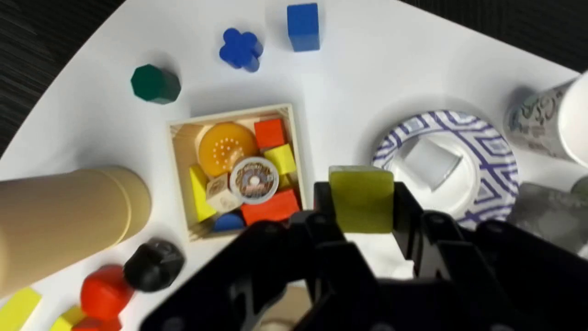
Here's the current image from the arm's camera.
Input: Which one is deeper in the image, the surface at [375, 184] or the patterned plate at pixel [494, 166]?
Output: patterned plate at pixel [494, 166]
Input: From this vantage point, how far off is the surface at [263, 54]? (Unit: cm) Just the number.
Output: 39.5
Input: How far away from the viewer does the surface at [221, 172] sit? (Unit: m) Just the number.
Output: 0.388
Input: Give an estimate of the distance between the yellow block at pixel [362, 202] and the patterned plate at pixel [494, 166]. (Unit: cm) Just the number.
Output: 27.4
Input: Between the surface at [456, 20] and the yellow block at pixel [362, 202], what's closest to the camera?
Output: yellow block at pixel [362, 202]
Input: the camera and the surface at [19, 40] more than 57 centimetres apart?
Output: Yes
